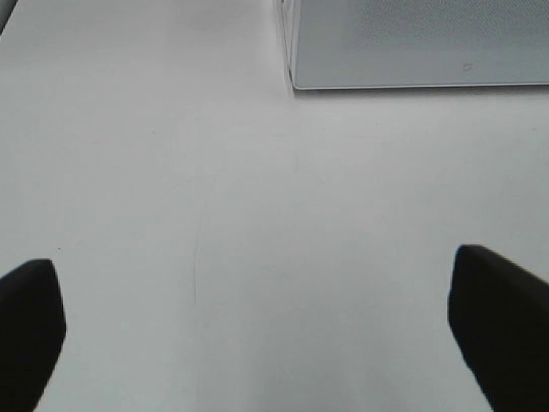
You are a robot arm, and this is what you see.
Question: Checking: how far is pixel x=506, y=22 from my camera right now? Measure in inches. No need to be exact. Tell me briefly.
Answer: The distance from the camera to pixel x=506, y=22 is 19 in.

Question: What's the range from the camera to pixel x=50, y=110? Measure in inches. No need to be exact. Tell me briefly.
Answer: From where the picture was taken, pixel x=50, y=110 is about 20 in away.

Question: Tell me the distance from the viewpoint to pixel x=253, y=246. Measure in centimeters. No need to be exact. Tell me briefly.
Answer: Pixel x=253, y=246 sits 42 cm from the camera.

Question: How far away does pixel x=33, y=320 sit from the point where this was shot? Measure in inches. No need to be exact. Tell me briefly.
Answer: Pixel x=33, y=320 is at a depth of 4 in.

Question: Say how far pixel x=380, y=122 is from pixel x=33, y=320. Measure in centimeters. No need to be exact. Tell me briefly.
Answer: The distance separating pixel x=380, y=122 and pixel x=33, y=320 is roughly 45 cm.

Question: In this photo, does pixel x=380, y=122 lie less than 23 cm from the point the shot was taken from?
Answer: no

